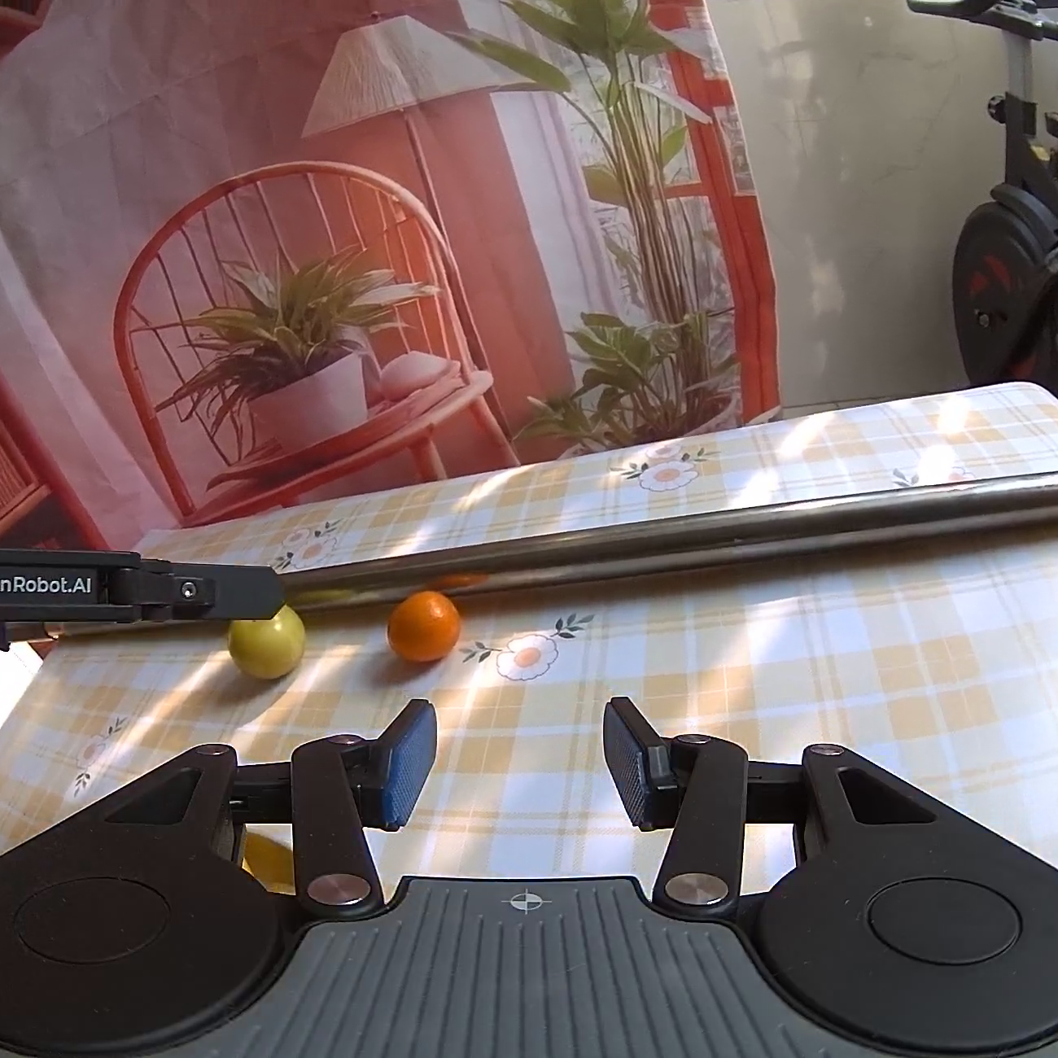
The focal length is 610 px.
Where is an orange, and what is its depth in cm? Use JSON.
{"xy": [422, 622], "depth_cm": 29.8}
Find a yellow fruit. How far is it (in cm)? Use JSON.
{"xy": [264, 648], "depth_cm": 32.0}
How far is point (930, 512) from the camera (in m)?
0.252
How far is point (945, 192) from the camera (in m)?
0.864
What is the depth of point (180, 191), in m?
0.475
